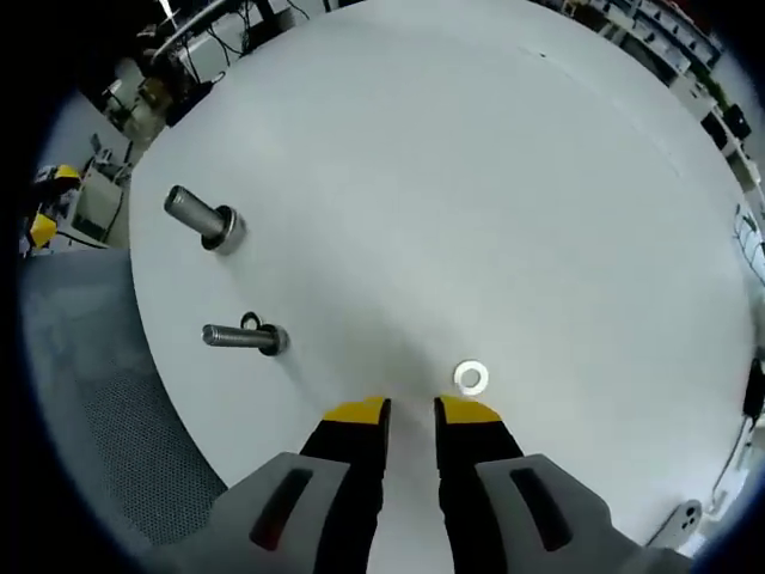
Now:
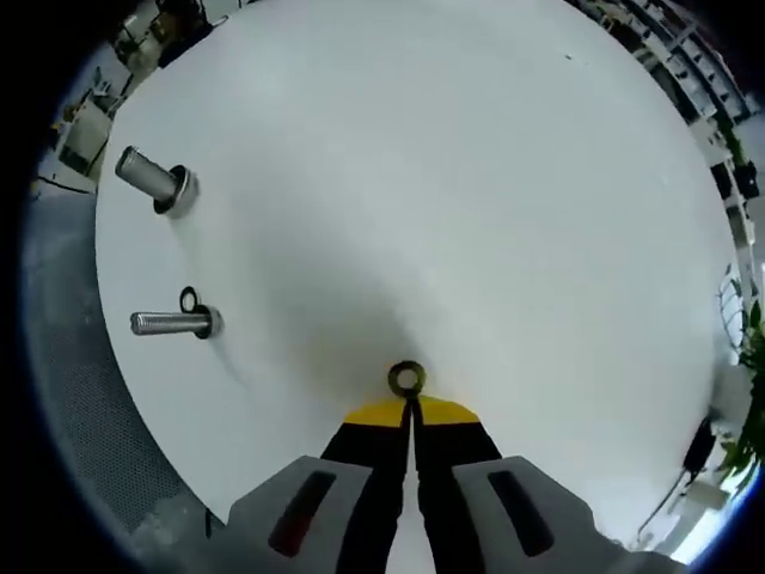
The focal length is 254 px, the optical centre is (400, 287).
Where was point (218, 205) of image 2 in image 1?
[266, 238]
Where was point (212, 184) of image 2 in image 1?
[256, 222]
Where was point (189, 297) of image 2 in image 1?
[251, 321]
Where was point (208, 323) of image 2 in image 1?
[275, 340]
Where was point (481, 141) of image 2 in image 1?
[486, 147]
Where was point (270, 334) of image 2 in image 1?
[336, 342]
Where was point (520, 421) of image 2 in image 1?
[578, 386]
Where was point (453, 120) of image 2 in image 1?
[458, 133]
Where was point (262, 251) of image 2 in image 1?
[317, 271]
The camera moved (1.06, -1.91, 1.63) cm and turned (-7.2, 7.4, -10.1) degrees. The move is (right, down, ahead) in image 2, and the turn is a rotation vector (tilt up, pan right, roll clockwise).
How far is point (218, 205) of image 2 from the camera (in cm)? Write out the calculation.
Match in image 1: (266, 238)
Lens distortion: too large to triangulate
Estimated depth ≈ 12.6 cm
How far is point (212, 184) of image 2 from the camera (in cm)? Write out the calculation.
Match in image 1: (256, 222)
Lens distortion: too large to triangulate
Estimated depth ≈ 12.7 cm
